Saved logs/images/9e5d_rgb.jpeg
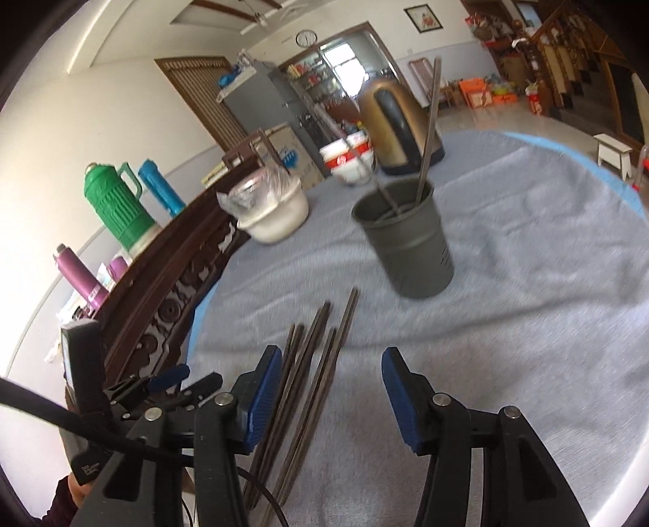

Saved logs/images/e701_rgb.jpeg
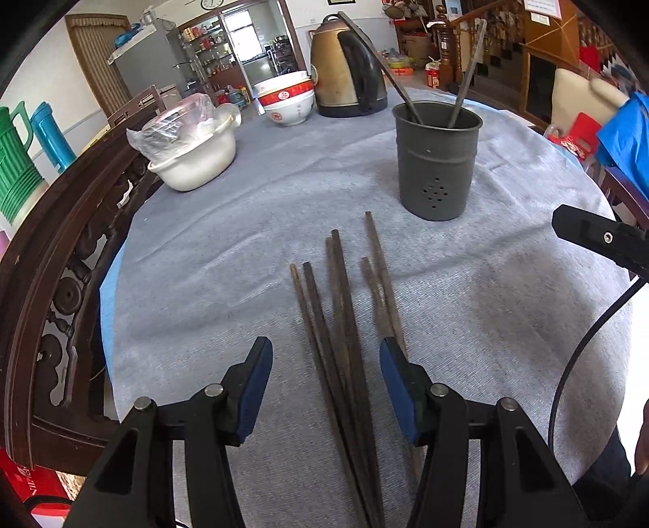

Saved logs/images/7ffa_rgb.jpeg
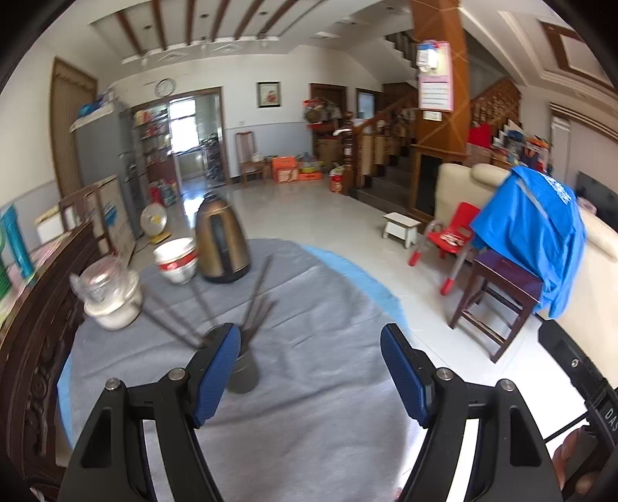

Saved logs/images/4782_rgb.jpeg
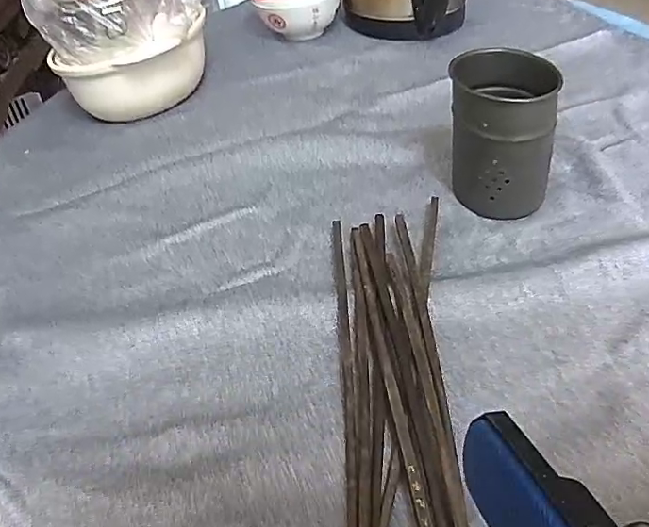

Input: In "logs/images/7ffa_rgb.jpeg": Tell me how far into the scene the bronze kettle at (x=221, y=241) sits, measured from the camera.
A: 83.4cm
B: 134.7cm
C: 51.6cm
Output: C
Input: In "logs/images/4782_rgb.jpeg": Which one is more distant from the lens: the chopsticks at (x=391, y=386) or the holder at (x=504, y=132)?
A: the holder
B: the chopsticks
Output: A
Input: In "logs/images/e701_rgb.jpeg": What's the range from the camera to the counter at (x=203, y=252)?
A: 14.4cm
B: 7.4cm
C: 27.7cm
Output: C
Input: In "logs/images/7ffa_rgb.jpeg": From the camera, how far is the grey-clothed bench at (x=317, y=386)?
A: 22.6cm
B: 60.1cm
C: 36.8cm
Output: C
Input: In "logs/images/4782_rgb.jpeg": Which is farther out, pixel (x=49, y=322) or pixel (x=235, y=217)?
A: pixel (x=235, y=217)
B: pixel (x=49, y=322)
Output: A
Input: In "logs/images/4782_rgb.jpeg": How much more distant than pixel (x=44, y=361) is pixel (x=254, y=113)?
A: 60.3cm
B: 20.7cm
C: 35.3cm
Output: B
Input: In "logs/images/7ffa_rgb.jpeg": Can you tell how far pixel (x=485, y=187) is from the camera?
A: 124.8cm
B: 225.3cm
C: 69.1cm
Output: A
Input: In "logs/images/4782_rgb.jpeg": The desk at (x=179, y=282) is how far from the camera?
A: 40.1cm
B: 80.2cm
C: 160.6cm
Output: A
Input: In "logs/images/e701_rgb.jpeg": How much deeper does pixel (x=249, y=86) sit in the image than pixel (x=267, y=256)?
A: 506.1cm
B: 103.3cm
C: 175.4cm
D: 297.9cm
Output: D
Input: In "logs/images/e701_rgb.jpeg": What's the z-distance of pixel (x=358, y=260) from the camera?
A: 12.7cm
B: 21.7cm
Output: B
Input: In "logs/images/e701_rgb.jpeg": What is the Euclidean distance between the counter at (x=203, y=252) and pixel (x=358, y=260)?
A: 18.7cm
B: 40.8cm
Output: A
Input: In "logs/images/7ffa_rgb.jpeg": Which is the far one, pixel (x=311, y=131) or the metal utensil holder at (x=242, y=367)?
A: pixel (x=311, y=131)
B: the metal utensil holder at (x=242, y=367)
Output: A
